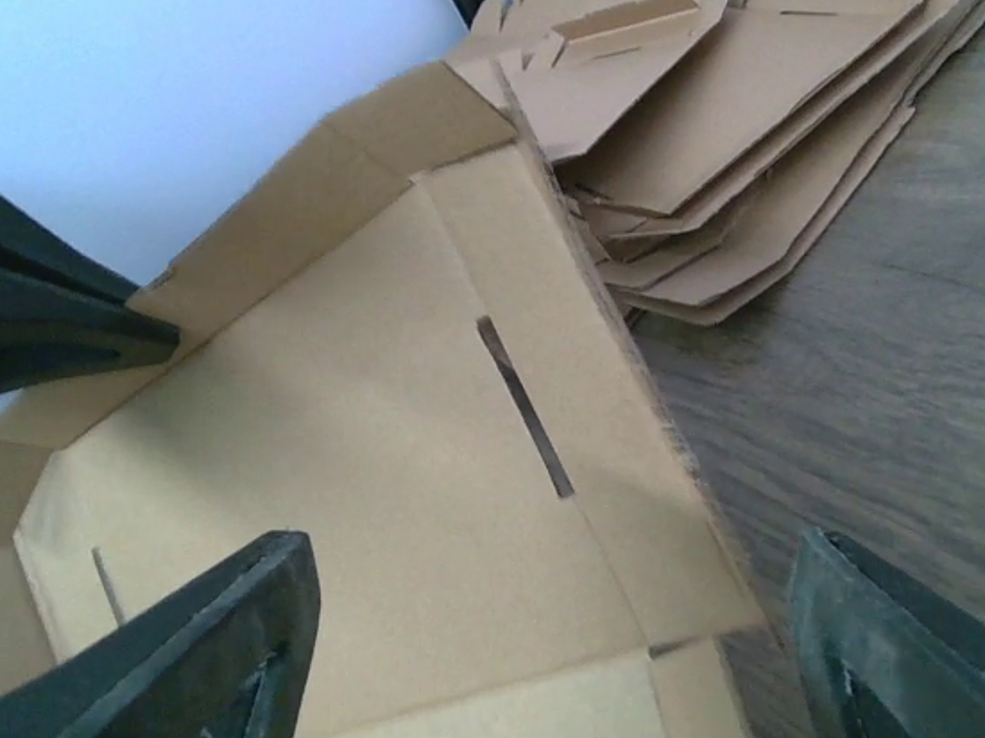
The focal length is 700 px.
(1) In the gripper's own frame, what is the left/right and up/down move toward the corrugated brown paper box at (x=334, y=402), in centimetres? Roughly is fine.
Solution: 6 centimetres to the left, then 4 centimetres down
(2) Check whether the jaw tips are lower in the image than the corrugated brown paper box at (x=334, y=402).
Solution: yes
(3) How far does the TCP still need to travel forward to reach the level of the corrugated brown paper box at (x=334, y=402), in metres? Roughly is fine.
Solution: 0.10 metres
